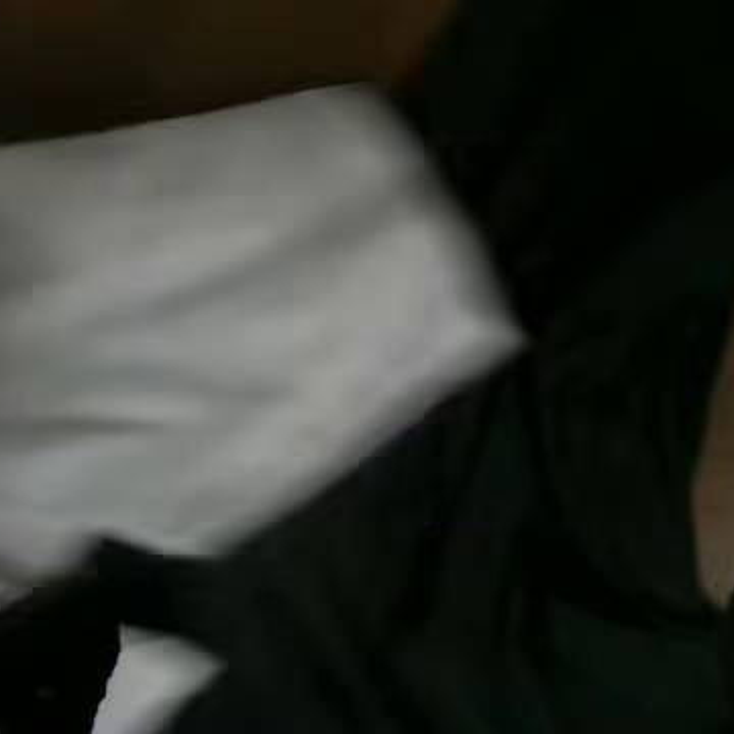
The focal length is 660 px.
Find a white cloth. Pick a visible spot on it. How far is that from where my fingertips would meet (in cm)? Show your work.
Where the fingertips would meet: pixel (416, 607), depth ≈ 9.5 cm
White cloth: pixel (113, 325), depth ≈ 32.3 cm
Ahead = object depth - fingertip depth = 32.3 - 9.5 = 22.8 cm
Right of the fingertips ≈ -14.9 cm
Down from the fingertips ≈ -5.4 cm
Straight-line distance = √(ahead² + right² + down²) = √(22.8² + (-14.9)² + (-5.4)²) = 27.8 cm
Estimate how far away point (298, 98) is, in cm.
30.4
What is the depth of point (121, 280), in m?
0.318
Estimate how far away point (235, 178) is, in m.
0.304
